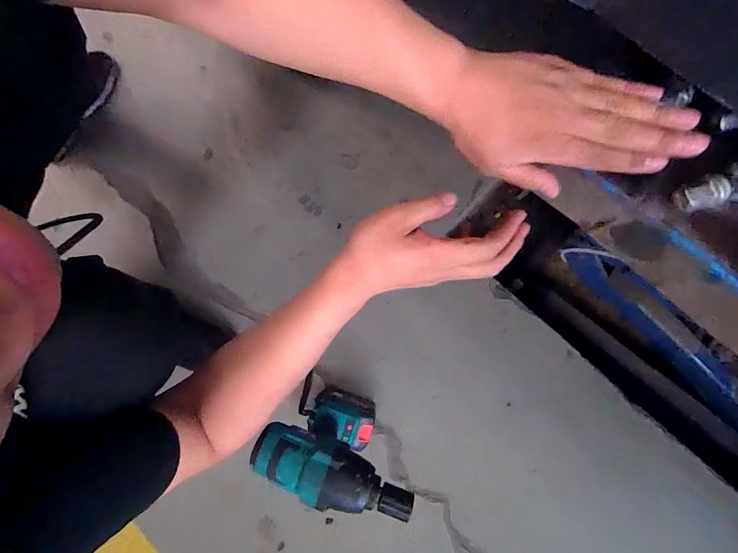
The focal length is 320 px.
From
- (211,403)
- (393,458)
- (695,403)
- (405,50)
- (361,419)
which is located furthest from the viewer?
(695,403)

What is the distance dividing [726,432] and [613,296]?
350mm

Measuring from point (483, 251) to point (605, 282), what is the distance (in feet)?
1.820

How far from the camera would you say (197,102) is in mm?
776

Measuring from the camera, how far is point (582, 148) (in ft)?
0.904

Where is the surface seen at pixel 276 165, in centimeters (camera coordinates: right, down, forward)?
(-21.5, -25.9, 75.4)

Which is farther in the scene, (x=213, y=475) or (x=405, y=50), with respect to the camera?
(x=213, y=475)

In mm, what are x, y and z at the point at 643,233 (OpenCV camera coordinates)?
(274, -43, 323)

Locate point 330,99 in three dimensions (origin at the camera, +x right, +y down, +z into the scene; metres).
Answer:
(-0.090, -0.412, 0.753)

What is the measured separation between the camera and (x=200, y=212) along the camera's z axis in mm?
734

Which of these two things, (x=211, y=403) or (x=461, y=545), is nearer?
(x=211, y=403)

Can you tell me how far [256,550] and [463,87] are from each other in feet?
2.484

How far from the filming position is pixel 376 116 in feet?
2.410

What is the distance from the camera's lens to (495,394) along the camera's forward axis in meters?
0.638

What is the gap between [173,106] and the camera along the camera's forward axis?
773 mm

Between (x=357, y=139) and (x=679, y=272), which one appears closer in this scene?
(x=679, y=272)

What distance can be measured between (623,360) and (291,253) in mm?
820

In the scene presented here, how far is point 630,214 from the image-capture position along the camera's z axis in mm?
316

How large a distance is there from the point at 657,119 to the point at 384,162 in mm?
531

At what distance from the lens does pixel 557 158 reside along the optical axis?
28.6cm

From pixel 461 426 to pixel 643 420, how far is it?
12.73 inches

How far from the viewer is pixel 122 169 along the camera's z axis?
737 millimetres

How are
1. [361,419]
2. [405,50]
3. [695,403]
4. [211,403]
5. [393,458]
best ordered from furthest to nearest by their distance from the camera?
[695,403] > [393,458] > [361,419] > [211,403] > [405,50]
